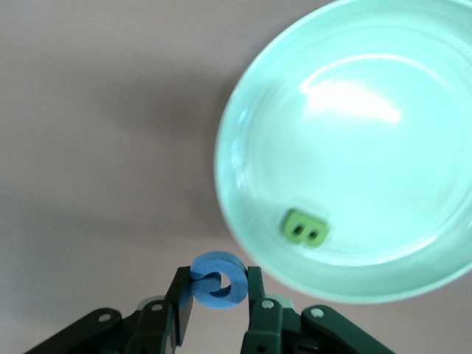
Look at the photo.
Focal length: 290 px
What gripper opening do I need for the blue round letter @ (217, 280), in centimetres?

2.8 centimetres

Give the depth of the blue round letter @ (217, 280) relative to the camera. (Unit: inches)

5.9 inches

